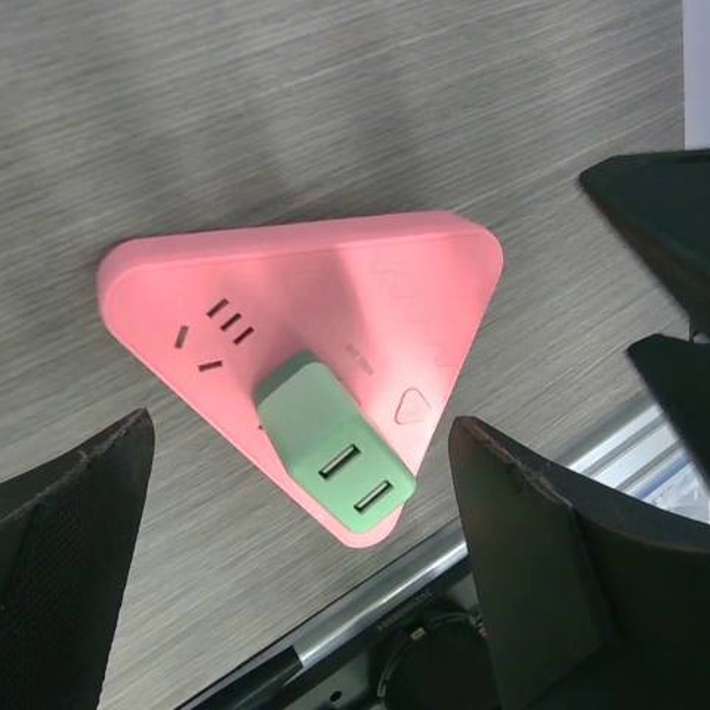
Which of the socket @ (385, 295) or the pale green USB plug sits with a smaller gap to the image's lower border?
the pale green USB plug

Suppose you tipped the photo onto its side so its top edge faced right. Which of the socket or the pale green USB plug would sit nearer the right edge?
the socket

